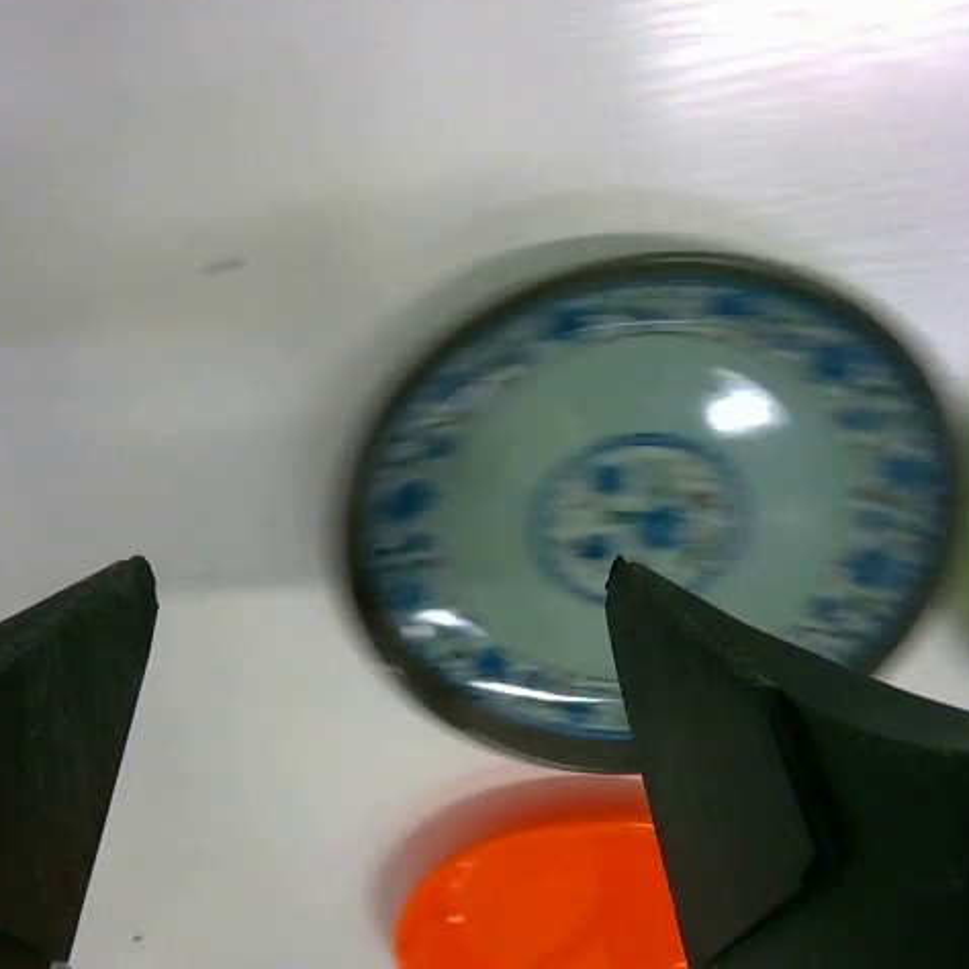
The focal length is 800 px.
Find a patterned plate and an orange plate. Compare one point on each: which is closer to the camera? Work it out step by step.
Patterned plate: pixel (704, 418), depth ≈ 19.1 cm
Orange plate: pixel (567, 892), depth ≈ 28.1 cm
Comparison: 19.1 < 28.1
Closer to the camera: patterned plate
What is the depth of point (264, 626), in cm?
23.6
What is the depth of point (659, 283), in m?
0.17
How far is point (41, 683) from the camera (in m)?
0.10
